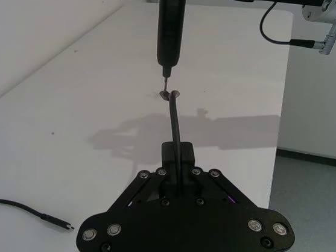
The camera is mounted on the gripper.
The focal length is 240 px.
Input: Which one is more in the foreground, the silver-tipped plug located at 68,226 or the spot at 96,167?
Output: the silver-tipped plug located at 68,226
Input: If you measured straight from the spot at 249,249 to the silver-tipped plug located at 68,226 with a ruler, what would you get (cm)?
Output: 21.7cm
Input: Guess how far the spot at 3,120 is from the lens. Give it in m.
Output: 0.375m
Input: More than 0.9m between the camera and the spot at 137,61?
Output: nope
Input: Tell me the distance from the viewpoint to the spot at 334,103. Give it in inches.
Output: 36.5in
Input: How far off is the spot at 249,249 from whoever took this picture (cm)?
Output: 9.4cm
